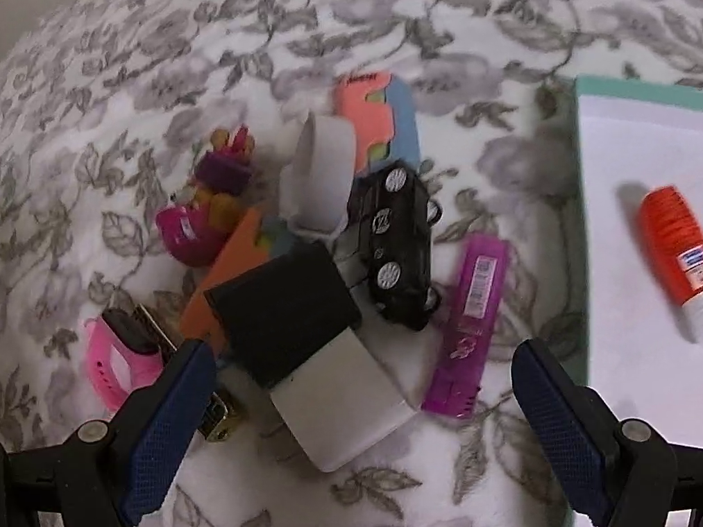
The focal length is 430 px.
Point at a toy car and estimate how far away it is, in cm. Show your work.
Position in the image: (398, 214)
Endpoints: (399, 323), (400, 160)
Size in the image = √((400 − 399)² + (323 − 160)²) = 163 px
Actual size ≈ 6.9 cm
Distance from the camera = focal length × actual size / size in the image = 430 × 6.9 / 163 = 18.2 cm
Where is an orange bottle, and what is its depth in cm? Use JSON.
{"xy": [672, 236], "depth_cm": 14.9}
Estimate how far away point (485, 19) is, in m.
0.26
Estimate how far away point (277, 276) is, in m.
0.16
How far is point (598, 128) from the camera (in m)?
0.20
